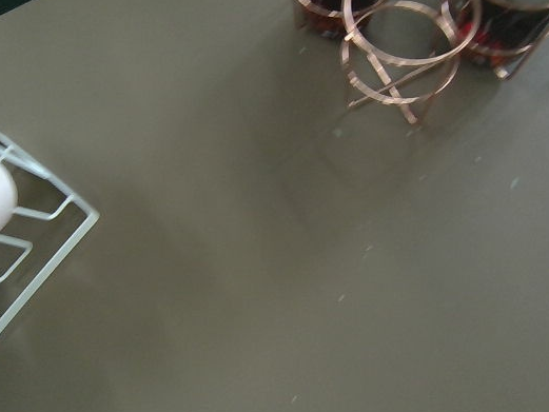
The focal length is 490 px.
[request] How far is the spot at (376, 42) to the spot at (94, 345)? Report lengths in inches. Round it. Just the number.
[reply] 14
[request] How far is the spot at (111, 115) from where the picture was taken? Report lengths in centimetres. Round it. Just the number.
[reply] 46
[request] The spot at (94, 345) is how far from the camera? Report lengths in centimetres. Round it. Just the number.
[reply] 41
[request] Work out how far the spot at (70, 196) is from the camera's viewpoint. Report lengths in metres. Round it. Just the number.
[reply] 0.44
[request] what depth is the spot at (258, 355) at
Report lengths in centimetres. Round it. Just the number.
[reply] 39
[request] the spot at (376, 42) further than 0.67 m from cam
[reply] No.
